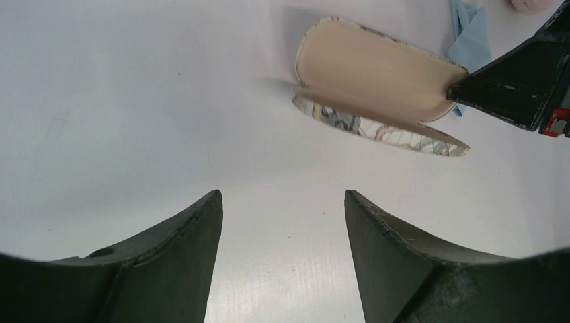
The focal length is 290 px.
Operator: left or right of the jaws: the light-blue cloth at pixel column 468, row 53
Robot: right
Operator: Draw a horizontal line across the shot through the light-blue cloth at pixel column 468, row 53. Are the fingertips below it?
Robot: Yes
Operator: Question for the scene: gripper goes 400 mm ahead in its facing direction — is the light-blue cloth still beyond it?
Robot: No
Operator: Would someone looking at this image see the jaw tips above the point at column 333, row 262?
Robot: Yes
